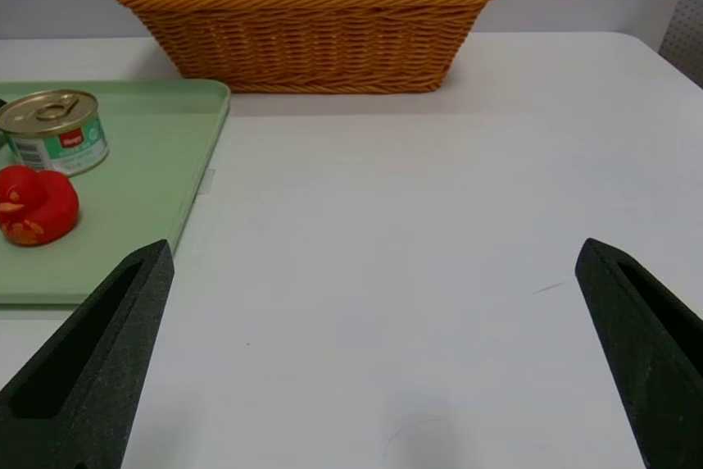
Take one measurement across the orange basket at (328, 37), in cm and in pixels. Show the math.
Real size ≈ 24.1 cm
Opposite edges: (155, 37), (464, 37)
Size in pixels = 464 - 155 = 309 px
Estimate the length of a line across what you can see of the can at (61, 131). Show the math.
Real size ≈ 5.8 cm
Opposite edges: (8, 144), (100, 123)
Size in pixels = √((100 - 8)² + (144 - 123)²) = 94 px
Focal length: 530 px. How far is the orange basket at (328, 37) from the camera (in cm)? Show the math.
Distance from the camera = focal length · real size / size in pixels = 530 · 24.1 / 309 = 41.3 cm
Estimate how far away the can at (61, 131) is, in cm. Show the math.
Distance from the camera = focal length · real size / size in pixels = 530 · 5.8 / 94 = 32.7 cm
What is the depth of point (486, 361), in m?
0.235
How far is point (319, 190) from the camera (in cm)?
34.2
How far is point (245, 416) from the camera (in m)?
0.217
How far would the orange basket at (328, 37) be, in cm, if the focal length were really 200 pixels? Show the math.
Distance from the camera = focal length · real size / size in pixels = 200 · 24.1 / 309 = 15.6 cm
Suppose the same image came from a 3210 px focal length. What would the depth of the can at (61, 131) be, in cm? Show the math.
Distance from the camera = focal length · real size / size in pixels = 3210 · 5.8 / 94 = 198.1 cm
